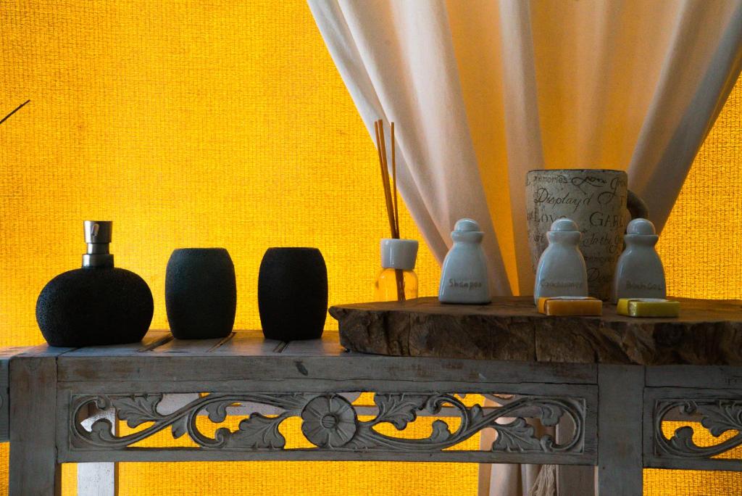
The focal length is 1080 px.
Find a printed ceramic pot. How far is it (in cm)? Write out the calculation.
Location: (589, 214)
Edge pixels: (546, 171), (617, 258)
Apparent size = √((617 − 546)² + (258 − 171)²) = 112 px
Physical size ≈ 14.2 cm
Distance = focal length × physical size ÷ apparent size = 1080 × 14.2 ÷ 112 = 136.9 cm
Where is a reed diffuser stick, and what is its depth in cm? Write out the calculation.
Location: (389, 193)
Edge pixels: (380, 119), (402, 300)
Apparent size = √((402 − 380)² + (300 − 119)²) = 182 px
Physical size ≈ 24.3 cm
Distance = focal length × physical size ÷ apparent size = 1080 × 24.3 ÷ 182 = 144.2 cm
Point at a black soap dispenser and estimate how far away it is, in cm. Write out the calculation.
Location: (94, 299)
Edge pixels: (66, 345), (112, 223)
Apparent size = √((112 − 66)² + (345 − 223)²) = 130 px
Physical size ≈ 16.1 cm
Distance = focal length × physical size ÷ apparent size = 1080 × 16.1 ÷ 130 = 133.8 cm
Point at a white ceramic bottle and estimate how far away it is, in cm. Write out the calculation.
Location: (561, 264)
Edge pixels: (557, 296), (567, 219)
Apparent size = √((567 − 557)² + (296 − 219)²) = 78 px
Physical size ≈ 9.2 cm
Distance = focal length × physical size ÷ apparent size = 1080 × 9.2 ÷ 78 = 127.4 cm
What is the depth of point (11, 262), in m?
1.645
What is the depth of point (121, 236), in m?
1.647
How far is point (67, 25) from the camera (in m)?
1.643
